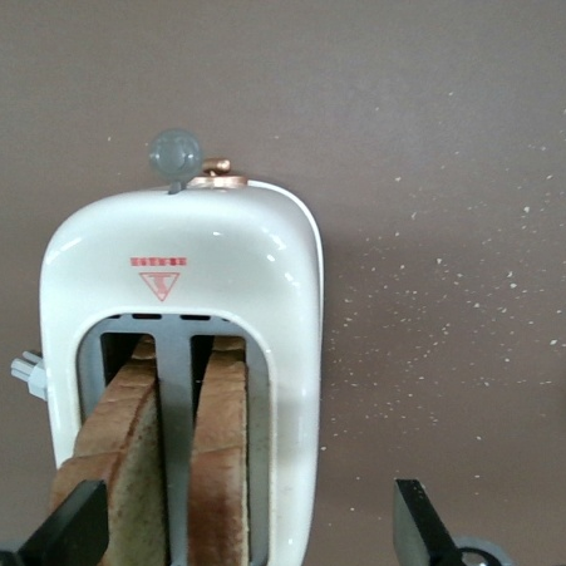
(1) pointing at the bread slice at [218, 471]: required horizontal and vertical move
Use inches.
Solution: 0.4 inches left and 0.3 inches up
